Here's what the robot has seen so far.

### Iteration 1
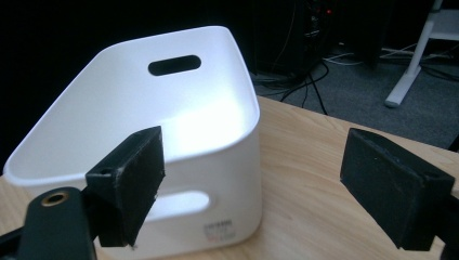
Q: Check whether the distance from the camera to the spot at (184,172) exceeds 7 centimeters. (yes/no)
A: Yes.
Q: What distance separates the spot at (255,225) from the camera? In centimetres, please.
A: 23.1 centimeters.
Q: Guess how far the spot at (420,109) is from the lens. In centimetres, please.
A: 124.9 centimeters.
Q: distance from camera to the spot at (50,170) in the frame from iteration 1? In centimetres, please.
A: 21.1 centimeters.
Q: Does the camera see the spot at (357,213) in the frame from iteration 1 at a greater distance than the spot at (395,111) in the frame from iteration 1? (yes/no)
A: No.

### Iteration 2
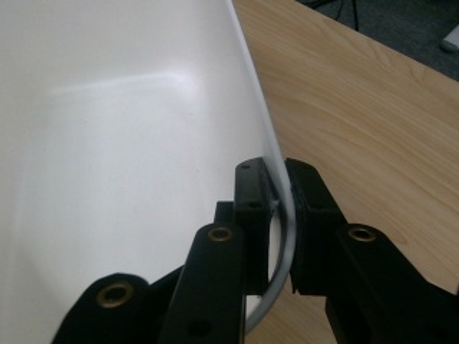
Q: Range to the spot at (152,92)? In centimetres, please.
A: 27.2 centimeters.
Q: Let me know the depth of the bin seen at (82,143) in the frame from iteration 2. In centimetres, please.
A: 25.7 centimeters.
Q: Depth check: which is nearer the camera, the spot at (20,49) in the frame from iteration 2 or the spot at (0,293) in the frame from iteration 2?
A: The spot at (0,293) in the frame from iteration 2.
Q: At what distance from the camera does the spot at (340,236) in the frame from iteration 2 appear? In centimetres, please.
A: 6.9 centimeters.
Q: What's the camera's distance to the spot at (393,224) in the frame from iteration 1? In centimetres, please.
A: 6.9 centimeters.
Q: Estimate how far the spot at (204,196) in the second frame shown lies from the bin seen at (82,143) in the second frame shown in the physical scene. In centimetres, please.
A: 11.4 centimeters.
